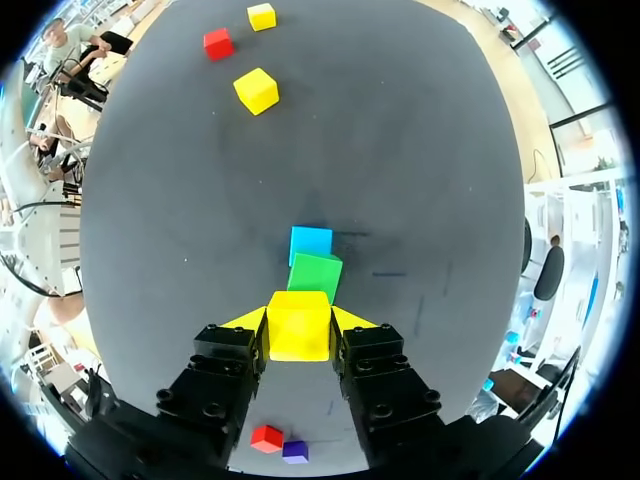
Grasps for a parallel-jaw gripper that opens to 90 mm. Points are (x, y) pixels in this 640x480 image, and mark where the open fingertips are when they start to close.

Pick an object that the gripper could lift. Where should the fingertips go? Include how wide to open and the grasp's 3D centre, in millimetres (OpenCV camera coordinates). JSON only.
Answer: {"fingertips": [[235, 110], [280, 83]], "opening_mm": 53, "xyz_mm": [-46, -134, 172]}

